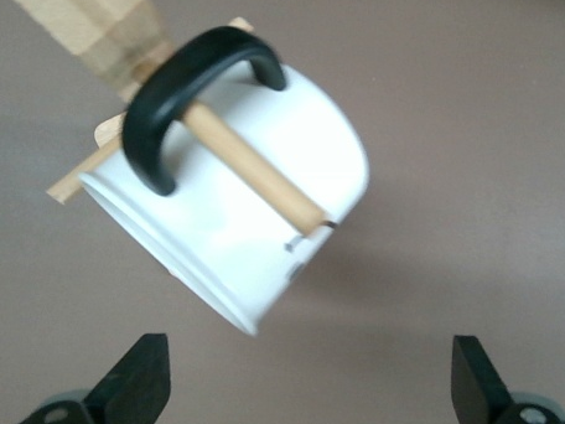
- I need to point straight at the black loop handle seen at (159, 103). How much left/right, how much up/down?
- left by 43 mm, up by 86 mm
